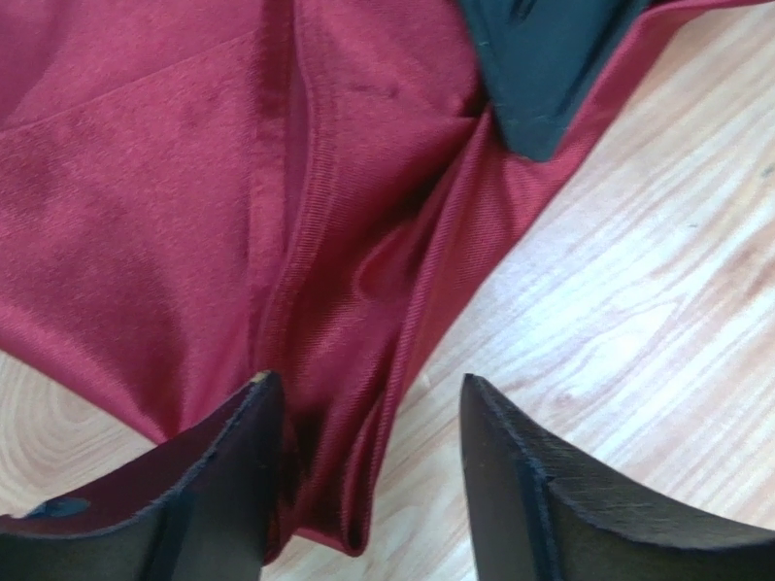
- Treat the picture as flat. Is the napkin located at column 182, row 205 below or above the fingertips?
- Above.
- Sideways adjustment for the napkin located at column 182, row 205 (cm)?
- Left 5.4 cm.
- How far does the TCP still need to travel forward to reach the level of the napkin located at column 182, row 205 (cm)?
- 5.5 cm.
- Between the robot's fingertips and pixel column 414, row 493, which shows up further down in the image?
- Pixel column 414, row 493.
